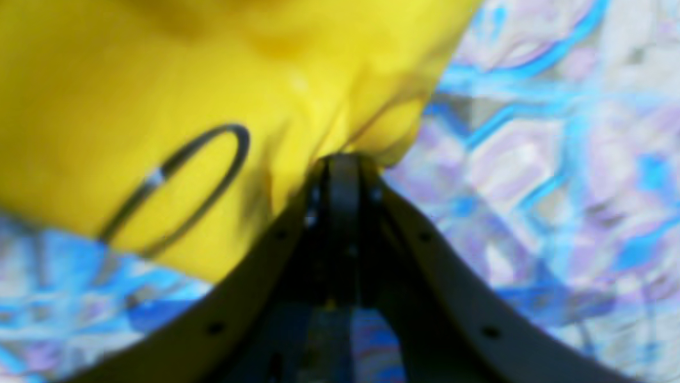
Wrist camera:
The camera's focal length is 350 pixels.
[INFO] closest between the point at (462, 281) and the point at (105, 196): point at (462, 281)
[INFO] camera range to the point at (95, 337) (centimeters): 12.0
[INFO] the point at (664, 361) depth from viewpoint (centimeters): 14.4
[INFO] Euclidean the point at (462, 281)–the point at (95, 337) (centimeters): 12.5
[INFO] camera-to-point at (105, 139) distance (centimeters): 11.1
